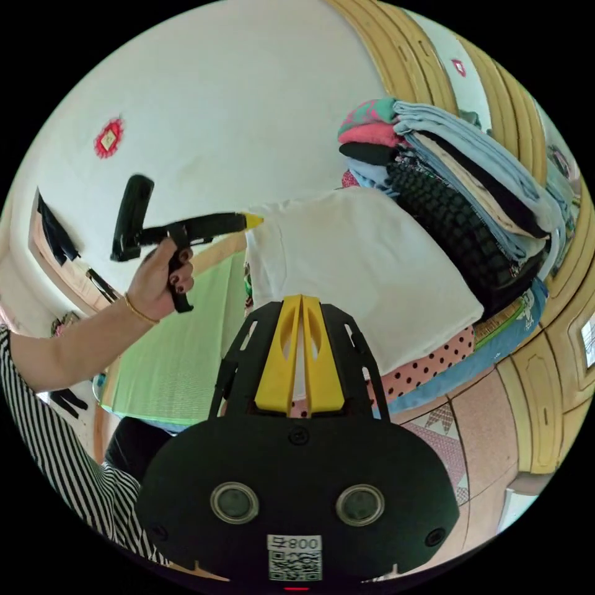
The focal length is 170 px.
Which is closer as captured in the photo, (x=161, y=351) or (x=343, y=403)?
(x=343, y=403)

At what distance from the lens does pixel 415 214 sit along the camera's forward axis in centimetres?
48.0

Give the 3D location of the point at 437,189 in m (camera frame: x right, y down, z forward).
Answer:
(0.396, -0.322, 0.332)

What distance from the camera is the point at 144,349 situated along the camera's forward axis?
71.3 cm

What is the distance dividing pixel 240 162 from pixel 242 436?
116.7 cm

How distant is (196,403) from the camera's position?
480 mm

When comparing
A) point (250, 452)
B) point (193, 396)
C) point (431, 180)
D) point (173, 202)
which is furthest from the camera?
point (173, 202)

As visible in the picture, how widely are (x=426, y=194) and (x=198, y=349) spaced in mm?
961

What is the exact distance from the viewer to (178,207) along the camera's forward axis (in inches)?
34.07

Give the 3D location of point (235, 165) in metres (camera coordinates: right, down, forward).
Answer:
(-0.362, -0.800, 0.780)

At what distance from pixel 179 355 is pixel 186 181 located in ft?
3.154

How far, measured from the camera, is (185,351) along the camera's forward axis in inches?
24.03

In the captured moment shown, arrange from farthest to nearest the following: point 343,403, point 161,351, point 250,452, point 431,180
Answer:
point 161,351
point 431,180
point 343,403
point 250,452

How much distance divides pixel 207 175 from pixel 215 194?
143 millimetres

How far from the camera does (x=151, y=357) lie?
0.652m

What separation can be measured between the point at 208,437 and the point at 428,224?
0.663 metres

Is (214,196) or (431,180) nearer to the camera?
(431,180)

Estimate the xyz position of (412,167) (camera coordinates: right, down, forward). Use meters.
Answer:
(0.368, -0.436, 0.381)

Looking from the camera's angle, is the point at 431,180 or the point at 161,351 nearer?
the point at 431,180

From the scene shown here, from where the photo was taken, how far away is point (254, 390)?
0.063m

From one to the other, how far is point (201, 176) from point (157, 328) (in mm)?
909

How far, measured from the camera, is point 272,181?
3.080ft

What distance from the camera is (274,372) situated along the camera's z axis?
7.1 centimetres
